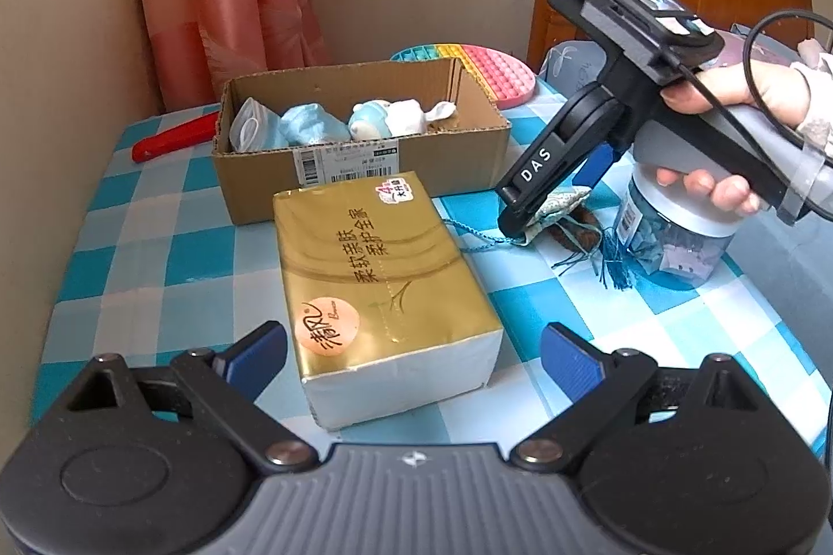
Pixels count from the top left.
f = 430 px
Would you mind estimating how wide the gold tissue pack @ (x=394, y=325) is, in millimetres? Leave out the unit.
91
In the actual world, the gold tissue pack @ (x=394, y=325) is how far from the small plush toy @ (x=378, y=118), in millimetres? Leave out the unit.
224
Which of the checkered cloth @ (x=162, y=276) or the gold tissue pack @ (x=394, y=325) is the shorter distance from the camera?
gold tissue pack
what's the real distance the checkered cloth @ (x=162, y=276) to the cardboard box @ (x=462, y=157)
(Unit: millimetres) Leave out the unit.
247
